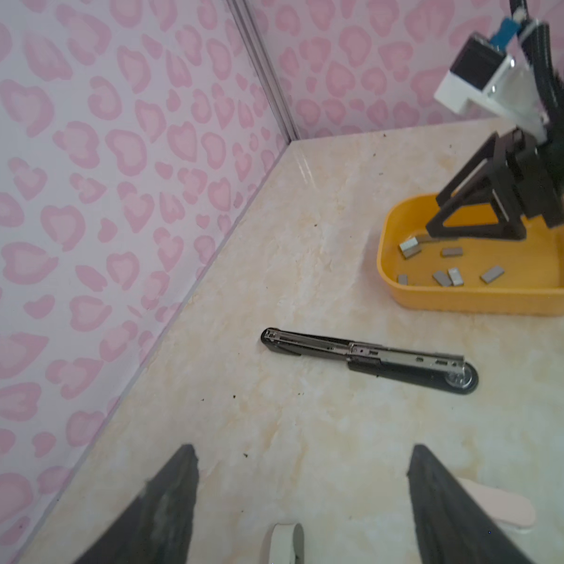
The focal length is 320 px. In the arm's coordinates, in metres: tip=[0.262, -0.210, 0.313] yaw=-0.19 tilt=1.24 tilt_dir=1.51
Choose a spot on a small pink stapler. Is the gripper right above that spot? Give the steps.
Small pink stapler: at (500, 502)
Going straight down, the gripper lands at: (406, 551)
Gap right in the picture ≈ 0.089 m
Gap up in the picture ≈ 0.025 m
Picture right, in the arm's axes = (cos(yaw), sin(yaw)) = (cos(-0.19), sin(-0.19)) = (0.982, -0.189)
Picture up, in the arm's axes = (-sin(yaw), cos(yaw)) = (0.189, 0.982)
Move = gap right · picture right + gap up · picture up = 0.089 · (0.982, -0.189) + 0.025 · (0.189, 0.982) = (0.092, 0.008) m
New position = tip + move = (0.262, -0.210) + (0.092, 0.008) = (0.354, -0.202) m
Distance to move = √(0.092² + 0.008²) = 0.092 m
Lined up (within 0.02 m)? 0.092 ≥ 0.02, so no
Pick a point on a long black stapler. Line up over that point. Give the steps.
Long black stapler: at (369, 352)
Going straight down, the gripper lands at: (406, 551)
Gap right in the picture ≈ 0.000 m
Gap up in the picture ≈ 0.183 m
Picture right, in the arm's axes = (cos(yaw), sin(yaw)) = (cos(-0.19), sin(-0.19)) = (0.982, -0.189)
Picture up, in the arm's axes = (-sin(yaw), cos(yaw)) = (0.189, 0.982)
Move = gap right · picture right + gap up · picture up = 0.000 · (0.982, -0.189) + 0.183 · (0.189, 0.982) = (0.035, 0.180) m
New position = tip + move = (0.262, -0.210) + (0.035, 0.180) = (0.297, -0.030) m
Distance to move = √(0.035² + 0.180²) = 0.183 m
Lined up already (within 0.02 m)? 0.183 ≥ 0.02, so no
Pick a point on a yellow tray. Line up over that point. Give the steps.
Yellow tray: at (495, 303)
Going straight down, the gripper lands at: (406, 551)
Gap right in the picture ≈ 0.155 m
Gap up in the picture ≈ 0.205 m
Picture right, in the arm's axes = (cos(yaw), sin(yaw)) = (cos(-0.19), sin(-0.19)) = (0.982, -0.189)
Picture up, in the arm's axes = (-sin(yaw), cos(yaw)) = (0.189, 0.982)
Move = gap right · picture right + gap up · picture up = 0.155 · (0.982, -0.189) + 0.205 · (0.189, 0.982) = (0.191, 0.172) m
New position = tip + move = (0.262, -0.210) + (0.191, 0.172) = (0.453, -0.038) m
Distance to move = √(0.191² + 0.172²) = 0.257 m
Lined up already (within 0.02 m)? 0.257 ≥ 0.02, so no
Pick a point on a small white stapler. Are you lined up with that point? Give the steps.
Small white stapler: at (285, 542)
Going straight down, the gripper lands at: (406, 551)
Gap right in the picture ≈ -0.114 m
Gap up in the picture ≈ 0.010 m
Picture right, in the arm's axes = (cos(yaw), sin(yaw)) = (cos(-0.19), sin(-0.19)) = (0.982, -0.189)
Picture up, in the arm's axes = (-sin(yaw), cos(yaw)) = (0.189, 0.982)
Move = gap right · picture right + gap up · picture up = -0.114 · (0.982, -0.189) + 0.010 · (0.189, 0.982) = (-0.110, 0.031) m
New position = tip + move = (0.262, -0.210) + (-0.110, 0.031) = (0.152, -0.179) m
Distance to move = √((-0.110)² + 0.031²) = 0.114 m
Lined up (within 0.02 m)? 0.114 ≥ 0.02, so no
